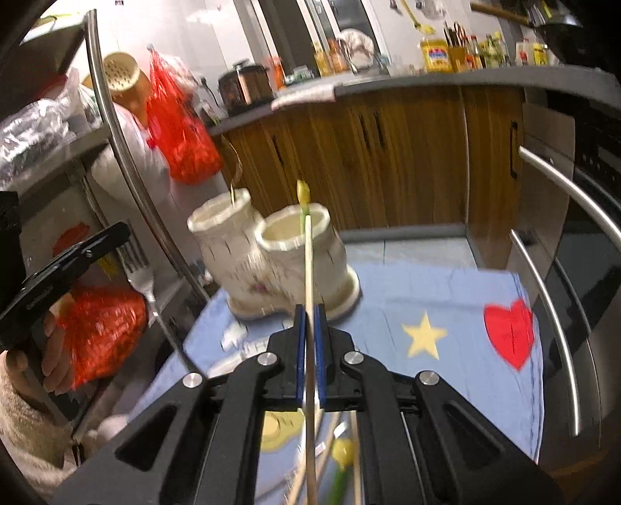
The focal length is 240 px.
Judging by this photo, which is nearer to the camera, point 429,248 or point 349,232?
point 429,248

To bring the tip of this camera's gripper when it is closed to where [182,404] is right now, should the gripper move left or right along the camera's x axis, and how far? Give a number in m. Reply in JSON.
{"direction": "left", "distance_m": 0.039}

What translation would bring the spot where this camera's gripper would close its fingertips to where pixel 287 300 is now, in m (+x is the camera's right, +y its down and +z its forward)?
(-0.025, 0.016, 0.143)

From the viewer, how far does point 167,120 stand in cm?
68.8

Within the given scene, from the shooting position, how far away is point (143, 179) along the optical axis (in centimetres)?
60.2

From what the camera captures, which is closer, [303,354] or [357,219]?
[303,354]

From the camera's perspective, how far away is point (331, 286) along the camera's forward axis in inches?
9.97

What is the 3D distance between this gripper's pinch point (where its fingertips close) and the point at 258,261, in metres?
0.138

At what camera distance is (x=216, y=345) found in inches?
11.45

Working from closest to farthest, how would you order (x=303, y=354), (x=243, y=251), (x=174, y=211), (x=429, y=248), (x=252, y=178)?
(x=303, y=354)
(x=243, y=251)
(x=174, y=211)
(x=429, y=248)
(x=252, y=178)

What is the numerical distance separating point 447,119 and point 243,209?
3.057ft

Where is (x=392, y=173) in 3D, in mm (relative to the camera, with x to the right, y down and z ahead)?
(371, -353, 956)

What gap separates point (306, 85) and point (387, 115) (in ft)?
2.482

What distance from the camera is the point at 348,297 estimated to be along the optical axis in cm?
27.4

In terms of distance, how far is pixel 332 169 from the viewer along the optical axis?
1.027m

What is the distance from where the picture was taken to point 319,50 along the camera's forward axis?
1.115 meters

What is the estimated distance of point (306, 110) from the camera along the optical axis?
0.879 m

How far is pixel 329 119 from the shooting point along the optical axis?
881mm

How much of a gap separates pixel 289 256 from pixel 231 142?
106.5 cm

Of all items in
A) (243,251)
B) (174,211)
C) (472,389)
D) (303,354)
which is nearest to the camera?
(303,354)

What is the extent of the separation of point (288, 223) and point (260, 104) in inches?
41.91

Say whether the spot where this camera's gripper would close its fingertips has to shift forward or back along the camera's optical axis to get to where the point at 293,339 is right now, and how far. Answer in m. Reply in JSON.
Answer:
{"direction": "back", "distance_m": 0.037}

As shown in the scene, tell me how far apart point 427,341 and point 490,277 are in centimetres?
13.3

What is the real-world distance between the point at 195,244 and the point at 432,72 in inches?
59.09

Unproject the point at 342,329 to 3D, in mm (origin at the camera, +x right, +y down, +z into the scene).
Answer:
(40, 86, 263)

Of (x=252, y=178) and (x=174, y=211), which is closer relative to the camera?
(x=174, y=211)

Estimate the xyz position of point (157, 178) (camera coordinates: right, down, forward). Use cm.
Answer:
(-51.5, -26.1, 67.1)
